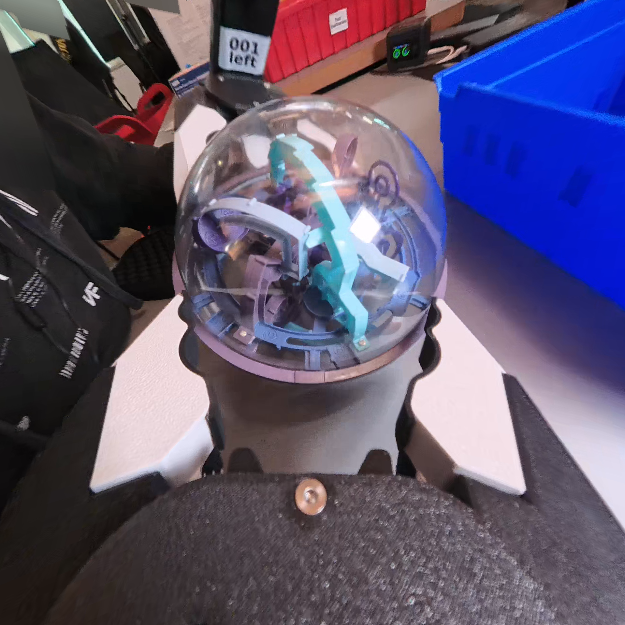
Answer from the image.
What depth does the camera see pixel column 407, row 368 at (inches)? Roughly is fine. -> 7in.
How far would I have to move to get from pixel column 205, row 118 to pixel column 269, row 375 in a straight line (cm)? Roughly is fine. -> Approximately 19cm.
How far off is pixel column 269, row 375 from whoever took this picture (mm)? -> I'd say 123mm.
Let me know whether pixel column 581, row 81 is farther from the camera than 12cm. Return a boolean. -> True
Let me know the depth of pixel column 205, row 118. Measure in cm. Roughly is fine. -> That's 19cm.
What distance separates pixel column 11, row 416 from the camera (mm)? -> Around 204mm.
